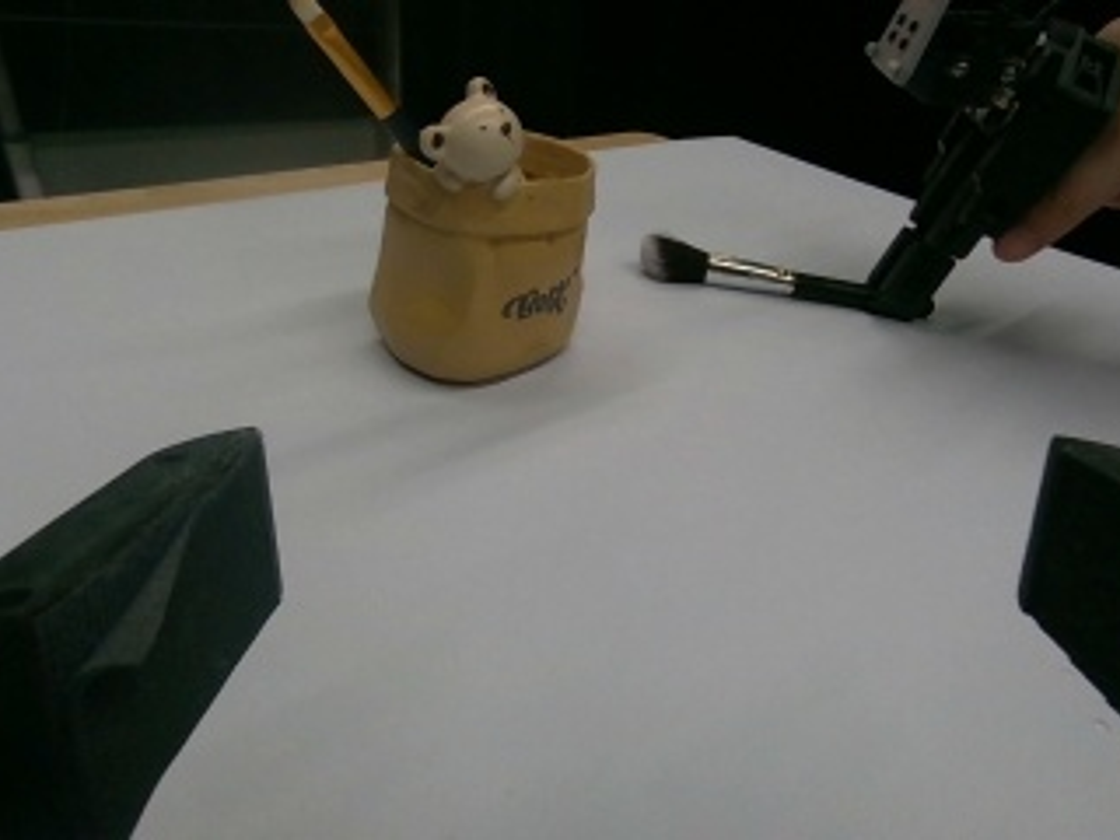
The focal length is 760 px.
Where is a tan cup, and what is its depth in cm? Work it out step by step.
Pixel: (474, 292)
Edge pixels: (381, 243), (579, 270)
Apparent size = sqrt((579 - 381)^2 + (270 - 243)^2) = 200 px
Physical size ≈ 7.4 cm
Depth = focal length * physical size / apparent size = 760 * 7.4 / 200 = 28.1 cm
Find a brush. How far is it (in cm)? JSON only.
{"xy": [330, 33], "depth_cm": 22.6}
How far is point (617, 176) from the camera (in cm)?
54.0
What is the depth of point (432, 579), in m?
0.21
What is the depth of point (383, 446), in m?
0.25
